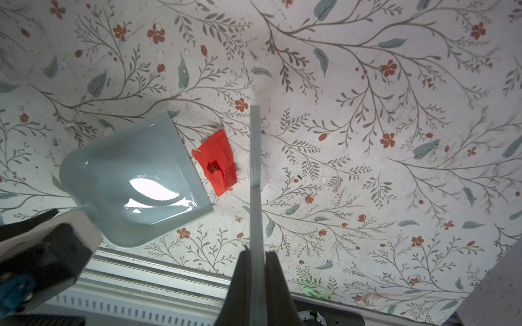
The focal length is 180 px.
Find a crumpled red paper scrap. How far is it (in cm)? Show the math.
Position in the image: (216, 162)
Opposite edges: (206, 139), (234, 185)
Span in pixels = √((234 − 206)² + (185 − 139)²) = 54 px
Actual span ≈ 6.2 cm
Distance = focal length × actual span / span in pixels = 180 × 6.2 / 54 = 20.7 cm
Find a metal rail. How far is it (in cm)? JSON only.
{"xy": [158, 271], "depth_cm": 28.2}
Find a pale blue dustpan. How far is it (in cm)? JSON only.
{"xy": [135, 181], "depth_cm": 23.2}
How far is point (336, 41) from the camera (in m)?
0.188
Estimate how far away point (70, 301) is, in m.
0.295
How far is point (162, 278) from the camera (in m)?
0.284
